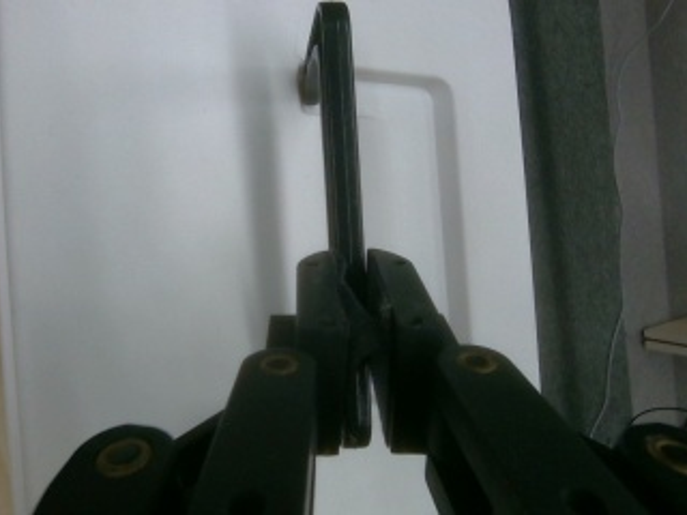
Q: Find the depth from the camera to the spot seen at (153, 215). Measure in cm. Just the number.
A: 26.7
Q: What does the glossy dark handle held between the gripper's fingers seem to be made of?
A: It seems to be made of smooth, hard plastic or coated metal.
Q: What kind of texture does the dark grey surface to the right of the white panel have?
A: Fine and speckled, like fabric
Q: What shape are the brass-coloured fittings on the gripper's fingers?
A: Round, like rings
